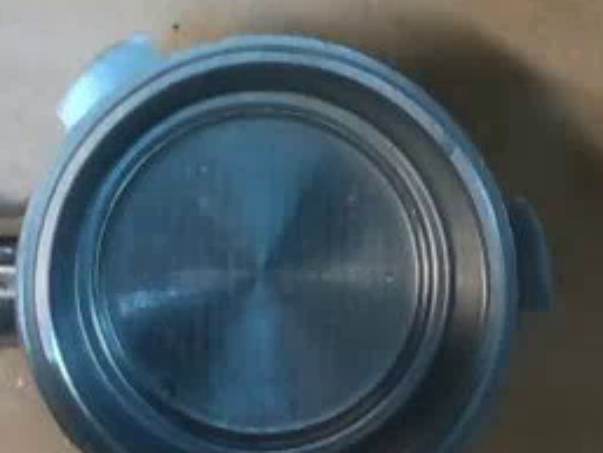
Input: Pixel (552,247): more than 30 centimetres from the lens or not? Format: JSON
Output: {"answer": false}
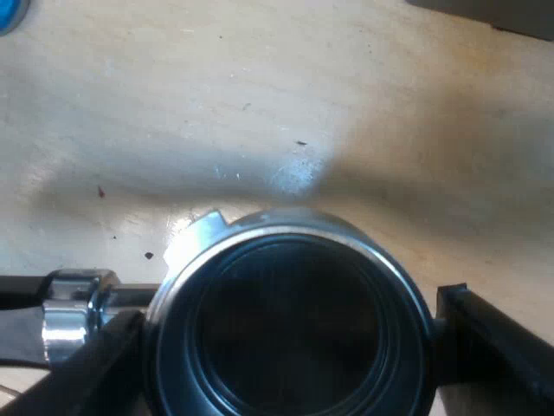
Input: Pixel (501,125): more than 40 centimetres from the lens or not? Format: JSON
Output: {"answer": false}
